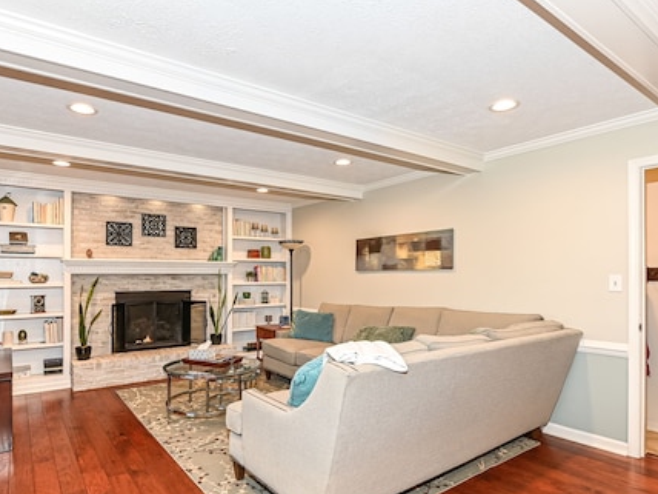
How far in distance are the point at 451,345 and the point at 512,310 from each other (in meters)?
1.83

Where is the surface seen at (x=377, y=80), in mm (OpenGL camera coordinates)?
(275, 966, -2661)

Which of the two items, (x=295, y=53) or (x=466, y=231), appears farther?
(x=466, y=231)

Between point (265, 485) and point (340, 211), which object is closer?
point (265, 485)

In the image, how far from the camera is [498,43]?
2.28m

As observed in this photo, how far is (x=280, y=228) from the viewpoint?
698cm

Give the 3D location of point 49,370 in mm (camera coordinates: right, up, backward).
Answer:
(-3176, -1400, -4748)

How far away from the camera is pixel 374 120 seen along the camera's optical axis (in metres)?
3.33

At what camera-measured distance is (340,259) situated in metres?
6.02

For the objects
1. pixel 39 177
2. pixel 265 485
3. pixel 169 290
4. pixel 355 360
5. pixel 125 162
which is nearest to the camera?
pixel 355 360

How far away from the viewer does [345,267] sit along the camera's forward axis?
5.93 metres

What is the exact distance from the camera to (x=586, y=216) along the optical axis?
3625 mm

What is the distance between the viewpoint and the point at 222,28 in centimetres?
206

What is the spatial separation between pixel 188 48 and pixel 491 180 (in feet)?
10.0

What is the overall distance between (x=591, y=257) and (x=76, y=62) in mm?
3718

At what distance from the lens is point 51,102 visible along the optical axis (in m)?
2.82

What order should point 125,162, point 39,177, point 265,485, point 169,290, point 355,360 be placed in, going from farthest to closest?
point 169,290, point 39,177, point 125,162, point 265,485, point 355,360

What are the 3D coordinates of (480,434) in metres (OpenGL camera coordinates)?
(0.96, -1.20, -2.79)

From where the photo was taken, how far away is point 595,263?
3.56m

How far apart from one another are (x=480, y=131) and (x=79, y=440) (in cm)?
402

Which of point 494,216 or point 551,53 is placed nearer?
point 551,53

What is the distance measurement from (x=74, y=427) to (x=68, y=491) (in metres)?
1.23

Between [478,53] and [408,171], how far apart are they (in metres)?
2.61
